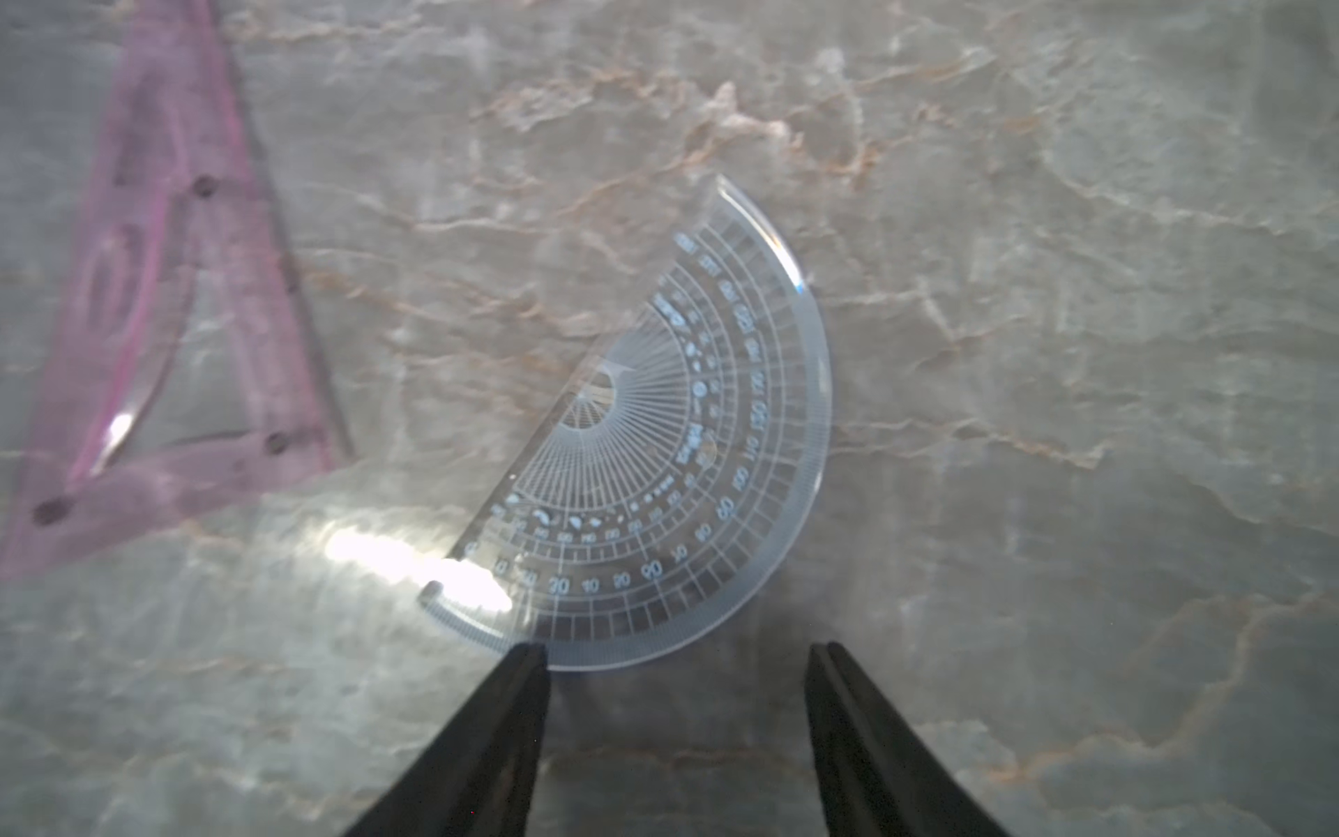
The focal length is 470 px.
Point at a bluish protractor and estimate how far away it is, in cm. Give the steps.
Location: (689, 471)
Edges: (565, 388), (790, 548)
Size in the image = √((790 - 565)² + (548 - 388)²) = 276 px
Real size ≈ 5.8 cm
Distance = focal length · real size / size in the image = 470 · 5.8 / 276 = 9.9 cm
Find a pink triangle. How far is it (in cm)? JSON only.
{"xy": [250, 290], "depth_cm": 9.7}
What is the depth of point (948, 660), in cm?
10.3
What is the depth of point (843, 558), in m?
0.102
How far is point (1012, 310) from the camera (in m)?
0.106
